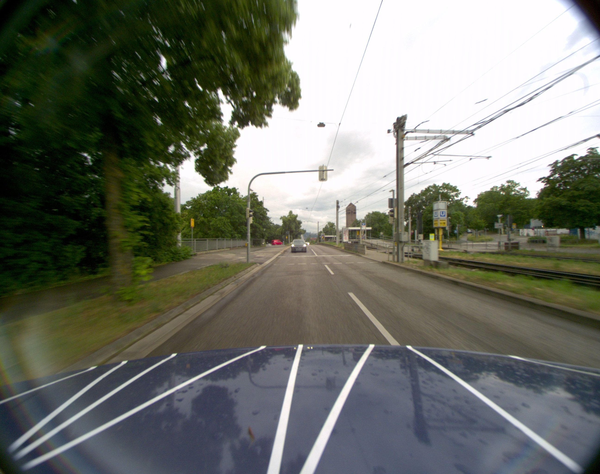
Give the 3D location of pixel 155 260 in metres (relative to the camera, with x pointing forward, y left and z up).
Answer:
(11.76, 8.14, -1.20)

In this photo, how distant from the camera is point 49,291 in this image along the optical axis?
6.86 m

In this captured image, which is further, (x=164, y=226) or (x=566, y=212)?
(x=566, y=212)

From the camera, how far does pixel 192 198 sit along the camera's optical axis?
37.4 metres

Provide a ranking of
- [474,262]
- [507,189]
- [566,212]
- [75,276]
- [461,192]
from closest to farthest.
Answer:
[75,276], [474,262], [566,212], [461,192], [507,189]

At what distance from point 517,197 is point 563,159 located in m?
64.2

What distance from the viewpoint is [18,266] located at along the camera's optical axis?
5.89m

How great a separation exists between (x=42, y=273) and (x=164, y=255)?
6.73 m

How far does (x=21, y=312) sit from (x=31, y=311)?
0.76 feet

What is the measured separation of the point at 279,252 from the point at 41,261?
53.6ft

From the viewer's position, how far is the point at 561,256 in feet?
50.1

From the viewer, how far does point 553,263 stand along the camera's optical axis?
11293mm

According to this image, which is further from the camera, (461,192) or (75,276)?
(461,192)

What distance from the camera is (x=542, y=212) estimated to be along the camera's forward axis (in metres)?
28.8

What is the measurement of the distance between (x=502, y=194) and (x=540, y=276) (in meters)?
94.0

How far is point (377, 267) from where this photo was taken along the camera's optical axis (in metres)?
10.8

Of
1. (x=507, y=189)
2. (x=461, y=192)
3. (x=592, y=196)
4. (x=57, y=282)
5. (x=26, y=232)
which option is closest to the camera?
(x=26, y=232)

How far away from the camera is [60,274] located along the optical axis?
7483 millimetres

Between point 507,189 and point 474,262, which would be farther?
point 507,189

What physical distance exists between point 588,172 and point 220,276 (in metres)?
44.7

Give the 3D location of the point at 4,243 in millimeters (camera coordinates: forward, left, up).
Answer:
(5548, 7818, -99)

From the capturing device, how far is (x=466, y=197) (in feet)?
174

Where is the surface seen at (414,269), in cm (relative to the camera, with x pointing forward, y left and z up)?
(929, -499, -131)
